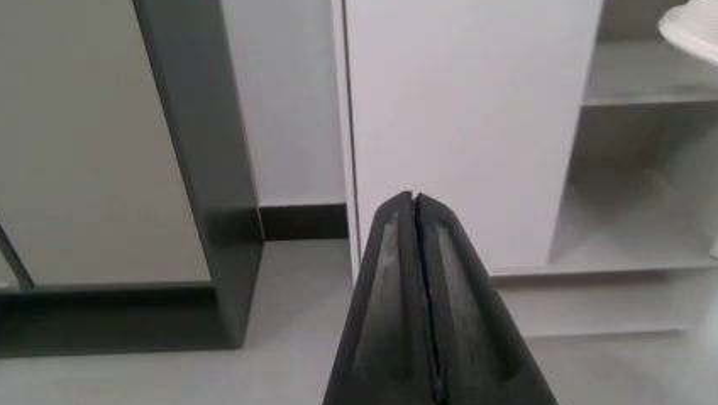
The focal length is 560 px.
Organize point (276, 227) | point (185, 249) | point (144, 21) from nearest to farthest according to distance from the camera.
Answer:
point (144, 21), point (185, 249), point (276, 227)

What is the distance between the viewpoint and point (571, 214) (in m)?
0.756

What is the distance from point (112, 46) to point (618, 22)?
2.067ft

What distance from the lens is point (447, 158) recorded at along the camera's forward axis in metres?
0.591

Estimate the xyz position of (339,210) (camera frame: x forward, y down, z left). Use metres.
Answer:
(0.918, 0.016, 0.035)

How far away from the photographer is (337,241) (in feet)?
3.113

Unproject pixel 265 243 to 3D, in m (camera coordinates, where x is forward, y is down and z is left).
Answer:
(0.949, 0.071, 0.163)

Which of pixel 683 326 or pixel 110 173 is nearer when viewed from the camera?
pixel 110 173

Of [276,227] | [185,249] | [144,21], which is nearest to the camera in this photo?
[144,21]

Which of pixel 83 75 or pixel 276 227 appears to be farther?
pixel 276 227

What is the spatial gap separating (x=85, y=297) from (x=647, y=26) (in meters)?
0.868

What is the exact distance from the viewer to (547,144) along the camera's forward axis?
57.8cm

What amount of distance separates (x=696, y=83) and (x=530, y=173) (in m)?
0.207

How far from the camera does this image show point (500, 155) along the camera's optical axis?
23.11 inches

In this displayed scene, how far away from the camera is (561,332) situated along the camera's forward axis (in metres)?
0.754

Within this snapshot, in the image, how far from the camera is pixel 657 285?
0.789 metres

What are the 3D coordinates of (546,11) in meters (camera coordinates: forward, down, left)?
(0.507, -0.171, -0.167)

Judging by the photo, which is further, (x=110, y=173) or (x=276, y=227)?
(x=276, y=227)

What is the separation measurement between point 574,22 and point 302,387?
523mm

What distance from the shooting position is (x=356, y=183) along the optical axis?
60.8 centimetres

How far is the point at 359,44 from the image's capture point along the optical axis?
52.4 cm

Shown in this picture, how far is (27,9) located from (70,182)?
6.97 inches

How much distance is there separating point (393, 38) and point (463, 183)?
17.7cm
